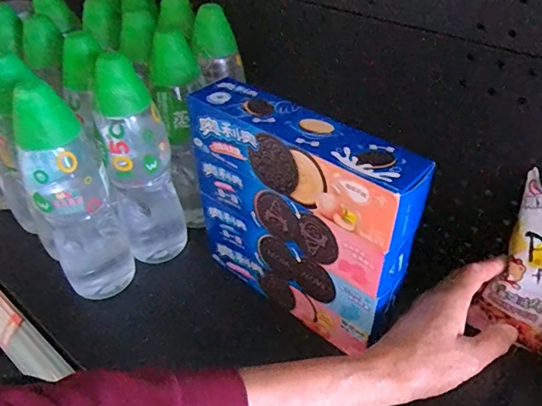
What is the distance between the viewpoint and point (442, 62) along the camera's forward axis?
0.413m

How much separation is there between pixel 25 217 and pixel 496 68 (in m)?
0.561

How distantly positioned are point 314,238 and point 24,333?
13.60 inches

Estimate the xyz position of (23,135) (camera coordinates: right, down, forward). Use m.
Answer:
(-0.207, -0.057, 0.384)

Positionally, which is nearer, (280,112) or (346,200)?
(346,200)

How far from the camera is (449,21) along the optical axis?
0.391 metres

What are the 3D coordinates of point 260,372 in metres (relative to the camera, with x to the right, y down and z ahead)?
(-0.007, 0.122, 0.330)

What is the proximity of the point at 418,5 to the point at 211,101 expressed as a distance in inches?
7.83

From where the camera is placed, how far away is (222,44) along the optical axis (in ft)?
1.684

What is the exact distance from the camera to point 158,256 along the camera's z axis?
0.549 m

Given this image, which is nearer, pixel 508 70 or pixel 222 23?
pixel 508 70

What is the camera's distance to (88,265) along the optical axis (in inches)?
20.80

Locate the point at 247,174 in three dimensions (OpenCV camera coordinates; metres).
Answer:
(-0.020, -0.025, 0.401)

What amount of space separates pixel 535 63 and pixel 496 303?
0.212 m

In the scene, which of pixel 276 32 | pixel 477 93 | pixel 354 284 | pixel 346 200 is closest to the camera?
pixel 346 200

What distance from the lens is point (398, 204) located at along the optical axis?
296 mm

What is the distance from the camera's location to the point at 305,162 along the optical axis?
1.113 feet

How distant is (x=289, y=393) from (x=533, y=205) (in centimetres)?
25.5

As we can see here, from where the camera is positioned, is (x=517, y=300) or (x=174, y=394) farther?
(x=517, y=300)

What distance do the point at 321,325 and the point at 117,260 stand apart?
0.817ft

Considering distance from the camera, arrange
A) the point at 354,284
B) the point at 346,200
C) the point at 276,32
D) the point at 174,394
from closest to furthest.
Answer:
1. the point at 174,394
2. the point at 346,200
3. the point at 354,284
4. the point at 276,32

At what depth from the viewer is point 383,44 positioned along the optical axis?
436 mm

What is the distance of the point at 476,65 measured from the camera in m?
0.397
